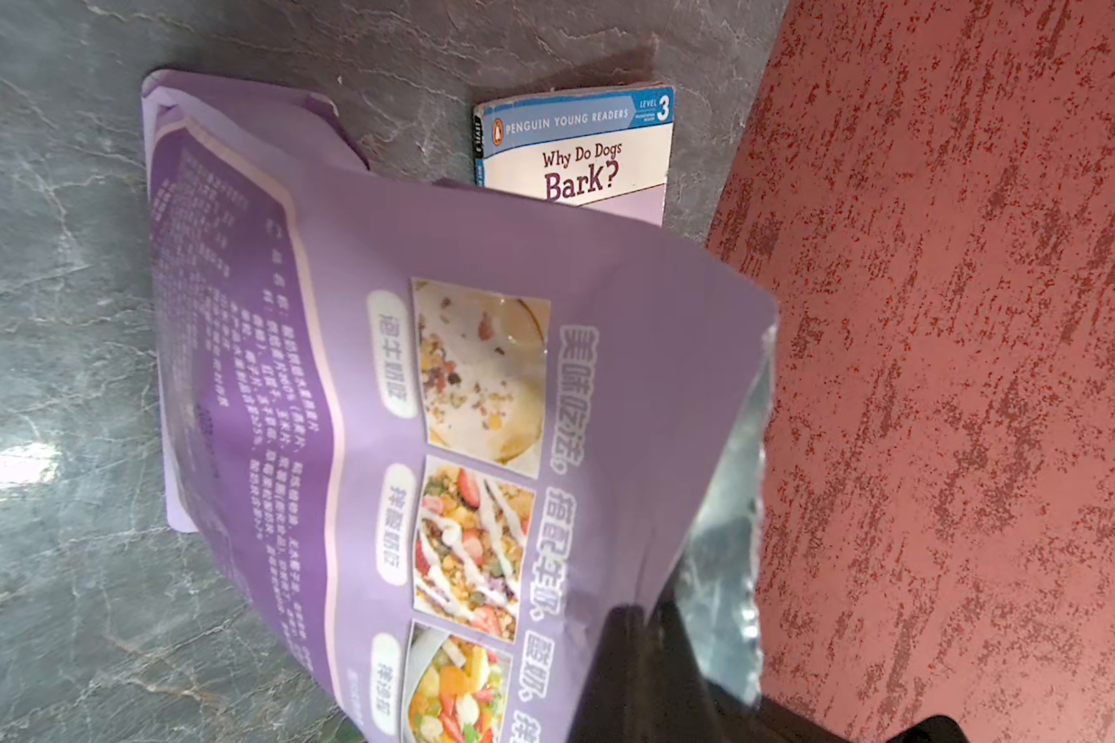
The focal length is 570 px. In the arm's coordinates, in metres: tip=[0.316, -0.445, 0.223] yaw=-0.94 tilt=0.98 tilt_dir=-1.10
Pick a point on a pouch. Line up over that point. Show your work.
Pouch: at (452, 374)
Spot straight below the gripper: (435, 482)
Gap right in the picture ≈ 0.009 m
Gap up in the picture ≈ 0.022 m
Picture right, in the arm's axes = (cos(yaw), sin(yaw)) = (cos(-0.94), sin(-0.94)) = (0.590, -0.808)
Picture up, in the arm's axes = (-sin(yaw), cos(yaw)) = (0.808, 0.590)
Move = gap right * picture right + gap up * picture up = 0.009 * (0.590, -0.808) + 0.022 * (0.808, 0.590) = (0.023, 0.006) m
Goal = tip + move = (0.316, -0.445) + (0.023, 0.006) = (0.339, -0.439) m
Distance to move = sqrt(0.023^2 + 0.006^2) = 0.024 m
Lined up to begin with (within 0.02 m)? 0.024 >= 0.02, so no
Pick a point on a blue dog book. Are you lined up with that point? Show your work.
Blue dog book: at (584, 154)
Spot straight below the gripper: (435, 482)
Gap right in the picture ≈ 0.216 m
Gap up in the picture ≈ -0.029 m, ignoring height (the point only appears above the landing spot because of the viewpoint)
Picture right, in the arm's axes = (cos(yaw), sin(yaw)) = (cos(-0.94), sin(-0.94)) = (0.590, -0.808)
Picture up, in the arm's axes = (-sin(yaw), cos(yaw)) = (0.808, 0.590)
Move = gap right * picture right + gap up * picture up = 0.216 * (0.590, -0.808) + (-0.029) * (0.808, 0.590) = (0.104, -0.192) m
Goal = tip + move = (0.316, -0.445) + (0.104, -0.192) = (0.420, -0.637) m
Distance to move = sqrt(0.104^2 + (-0.192)^2) = 0.218 m
Lined up (within 0.02 m)? 0.218 >= 0.02, so no
